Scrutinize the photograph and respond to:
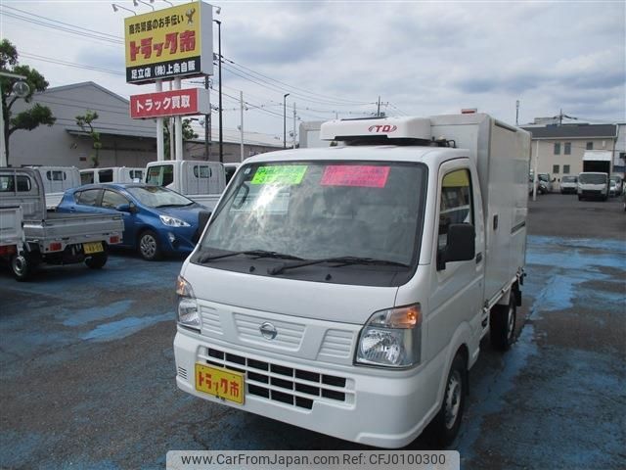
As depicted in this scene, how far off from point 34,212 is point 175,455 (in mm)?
6989

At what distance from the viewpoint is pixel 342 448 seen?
3201 mm

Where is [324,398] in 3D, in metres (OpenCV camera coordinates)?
(0.06, 0.85, 2.64)

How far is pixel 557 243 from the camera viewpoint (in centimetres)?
1360

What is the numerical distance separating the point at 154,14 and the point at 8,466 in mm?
18486

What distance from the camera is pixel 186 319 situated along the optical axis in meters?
3.15

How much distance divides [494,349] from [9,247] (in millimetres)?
6178

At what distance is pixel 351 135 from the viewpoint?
388 centimetres

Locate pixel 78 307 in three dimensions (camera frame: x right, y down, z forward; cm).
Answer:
(-304, 95, 654)

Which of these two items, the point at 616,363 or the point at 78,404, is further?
the point at 616,363

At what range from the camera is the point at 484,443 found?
10.8 feet

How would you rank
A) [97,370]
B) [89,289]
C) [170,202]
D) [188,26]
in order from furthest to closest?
[188,26], [170,202], [89,289], [97,370]

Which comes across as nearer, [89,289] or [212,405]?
[212,405]

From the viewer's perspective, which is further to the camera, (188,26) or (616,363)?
(188,26)

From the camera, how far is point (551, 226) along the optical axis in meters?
18.0

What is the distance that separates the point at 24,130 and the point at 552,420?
33.1 m

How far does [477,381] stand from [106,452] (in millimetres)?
2961

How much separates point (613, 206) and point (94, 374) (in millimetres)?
32160

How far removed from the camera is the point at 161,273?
8.76 metres

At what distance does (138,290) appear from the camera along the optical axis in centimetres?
750

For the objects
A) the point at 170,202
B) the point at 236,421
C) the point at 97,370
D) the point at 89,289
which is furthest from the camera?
the point at 170,202

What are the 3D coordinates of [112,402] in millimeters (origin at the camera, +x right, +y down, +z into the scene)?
(-1543, 1294, 3883)

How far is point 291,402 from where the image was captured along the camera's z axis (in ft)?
9.00
